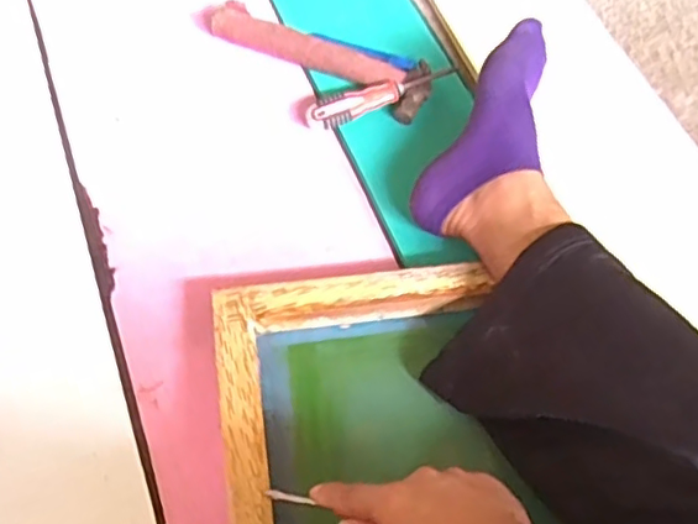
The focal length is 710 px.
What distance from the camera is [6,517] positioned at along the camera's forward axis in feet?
1.837

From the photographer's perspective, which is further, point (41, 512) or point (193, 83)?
point (193, 83)

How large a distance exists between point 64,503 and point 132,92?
1.405 feet

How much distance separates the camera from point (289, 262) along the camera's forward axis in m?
0.697

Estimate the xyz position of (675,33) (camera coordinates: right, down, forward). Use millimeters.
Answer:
(406, -284, 884)

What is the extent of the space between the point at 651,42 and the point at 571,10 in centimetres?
10.6

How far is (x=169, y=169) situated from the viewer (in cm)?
72.6

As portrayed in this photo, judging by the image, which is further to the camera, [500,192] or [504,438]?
[500,192]

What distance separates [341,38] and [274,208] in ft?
0.782

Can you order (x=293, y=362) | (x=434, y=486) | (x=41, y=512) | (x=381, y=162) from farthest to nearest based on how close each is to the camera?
(x=381, y=162) > (x=293, y=362) > (x=41, y=512) > (x=434, y=486)

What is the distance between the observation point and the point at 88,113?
2.448ft

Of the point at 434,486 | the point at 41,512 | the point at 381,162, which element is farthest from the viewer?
the point at 381,162

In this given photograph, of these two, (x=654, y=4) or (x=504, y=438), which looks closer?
(x=504, y=438)

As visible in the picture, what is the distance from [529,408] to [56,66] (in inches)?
23.65

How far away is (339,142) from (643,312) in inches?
14.00

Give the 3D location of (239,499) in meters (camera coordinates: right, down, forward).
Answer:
(-0.083, 0.180, 0.537)

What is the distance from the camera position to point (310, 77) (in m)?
0.800

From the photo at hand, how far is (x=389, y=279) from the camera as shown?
0.644m

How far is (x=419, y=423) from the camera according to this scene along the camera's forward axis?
23.78 inches

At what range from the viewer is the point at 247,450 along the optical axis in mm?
560

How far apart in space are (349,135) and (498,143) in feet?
0.546

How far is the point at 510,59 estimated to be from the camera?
0.694 m

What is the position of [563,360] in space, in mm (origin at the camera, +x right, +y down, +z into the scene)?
(170, 78, 562)
